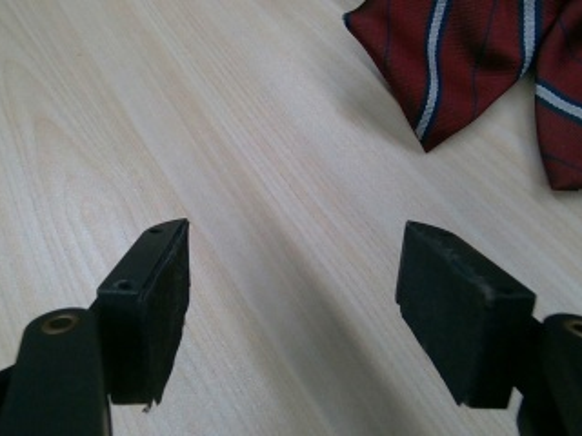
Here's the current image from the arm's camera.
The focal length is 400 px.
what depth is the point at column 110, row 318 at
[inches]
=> Approximately 2.7 in
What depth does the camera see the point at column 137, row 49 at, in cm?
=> Approximately 18.5 cm
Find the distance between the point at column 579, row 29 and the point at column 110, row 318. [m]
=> Approximately 0.190 m
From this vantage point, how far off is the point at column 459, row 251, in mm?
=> Approximately 85 mm
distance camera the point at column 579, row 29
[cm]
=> Approximately 15.9 cm
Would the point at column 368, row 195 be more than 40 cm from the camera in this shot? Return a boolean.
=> False
